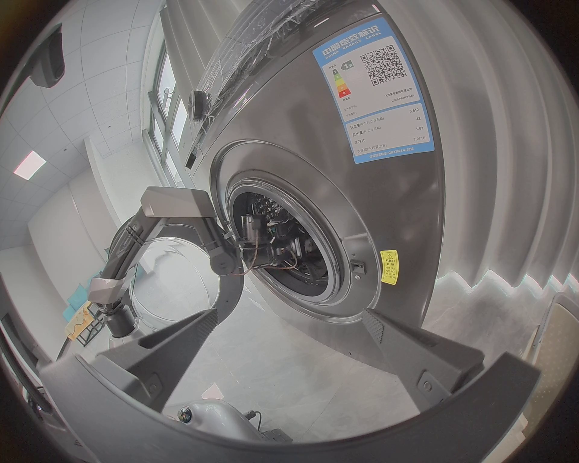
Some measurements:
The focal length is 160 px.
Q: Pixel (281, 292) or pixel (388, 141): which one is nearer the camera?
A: pixel (388, 141)
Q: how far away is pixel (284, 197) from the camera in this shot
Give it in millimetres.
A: 223
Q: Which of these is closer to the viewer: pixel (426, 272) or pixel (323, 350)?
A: pixel (426, 272)
